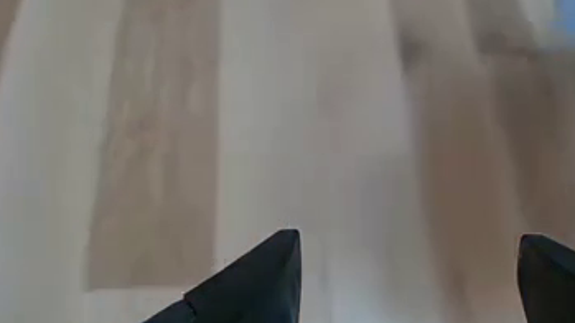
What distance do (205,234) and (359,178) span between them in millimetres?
69

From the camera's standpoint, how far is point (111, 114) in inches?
9.37

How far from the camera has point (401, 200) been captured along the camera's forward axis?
22.8 cm

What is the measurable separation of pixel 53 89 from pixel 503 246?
0.203 meters

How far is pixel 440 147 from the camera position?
0.242 m

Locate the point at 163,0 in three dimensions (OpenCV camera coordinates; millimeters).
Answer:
(-59, -78, 270)

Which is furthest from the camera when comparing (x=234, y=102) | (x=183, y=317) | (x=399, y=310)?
(x=234, y=102)

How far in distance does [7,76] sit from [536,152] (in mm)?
239

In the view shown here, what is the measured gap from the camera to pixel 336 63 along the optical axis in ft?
0.855

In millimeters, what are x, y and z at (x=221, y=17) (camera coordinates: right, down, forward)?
(-31, -71, 269)

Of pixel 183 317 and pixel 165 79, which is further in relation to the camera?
pixel 165 79

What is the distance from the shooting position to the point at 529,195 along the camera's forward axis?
0.765ft

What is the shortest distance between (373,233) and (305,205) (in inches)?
1.20

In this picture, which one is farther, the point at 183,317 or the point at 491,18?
the point at 491,18

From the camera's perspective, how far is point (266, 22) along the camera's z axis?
0.884 feet

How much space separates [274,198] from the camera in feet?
0.737

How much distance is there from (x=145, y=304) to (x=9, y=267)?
5.0 centimetres

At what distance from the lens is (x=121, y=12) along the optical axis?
0.264m

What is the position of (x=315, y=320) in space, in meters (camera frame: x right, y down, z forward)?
(0.011, 0.060, 0.202)

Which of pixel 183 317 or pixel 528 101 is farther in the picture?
pixel 528 101

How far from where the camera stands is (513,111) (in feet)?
0.836

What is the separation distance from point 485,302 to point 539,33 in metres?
0.159

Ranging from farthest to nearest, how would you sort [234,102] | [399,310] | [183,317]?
[234,102] > [399,310] > [183,317]
